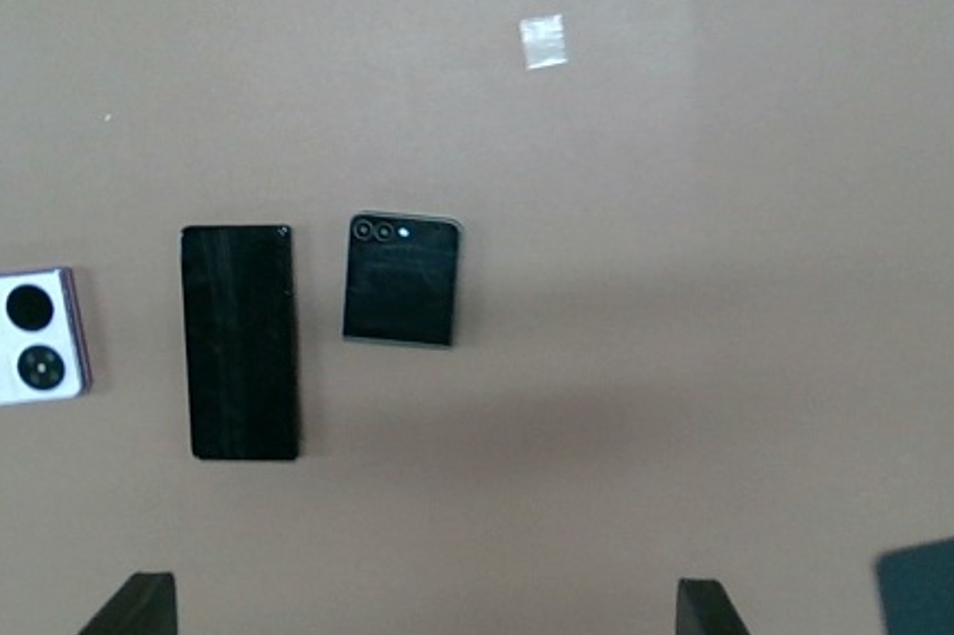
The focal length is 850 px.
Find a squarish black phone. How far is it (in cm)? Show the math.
Position in the image: (399, 294)
Endpoints: (397, 343), (406, 214)
Span in the image = sqrt((406 - 397)^2 + (343 - 214)^2) = 129 px
True span: about 8.4 cm
Depth = focal length * true span / span in the image = 850 * 8.4 / 129 = 55.3 cm
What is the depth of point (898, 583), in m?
0.576
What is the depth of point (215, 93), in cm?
53.2
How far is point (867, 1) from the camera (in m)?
0.513
